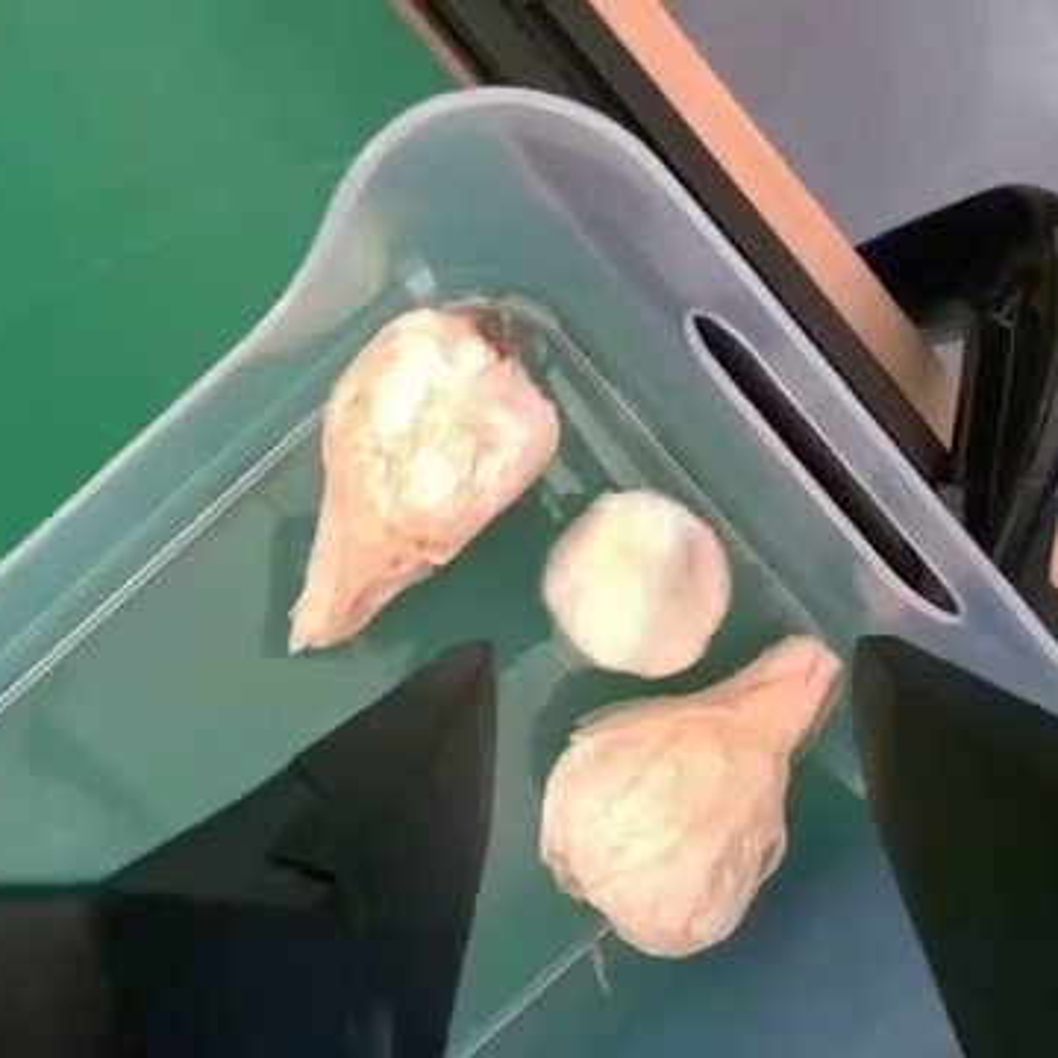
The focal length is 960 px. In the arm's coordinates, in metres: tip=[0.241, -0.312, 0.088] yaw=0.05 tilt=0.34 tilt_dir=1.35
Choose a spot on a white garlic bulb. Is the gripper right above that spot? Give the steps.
White garlic bulb: at (639, 586)
Spot straight below the gripper: (597, 626)
Gap right in the image ≈ 0.006 m
Gap up in the image ≈ 0.008 m
Image right, in the arm's axes = (cos(yaw), sin(yaw)) = (cos(0.05), sin(0.05)) = (0.999, 0.050)
Image up, in the arm's axes = (-sin(yaw), cos(yaw)) = (-0.050, 0.999)
Move = gap right · image right + gap up · image up = 0.006 · (0.999, 0.050) + 0.008 · (-0.050, 0.999) = (0.006, 0.008) m
Target = tip + move = (0.241, -0.312) + (0.006, 0.008) = (0.247, -0.304) m
Length of the move = √(0.006² + 0.008²) = 0.010 m
Lined up (within 0.02 m)? 0.010 < 0.02, so yes
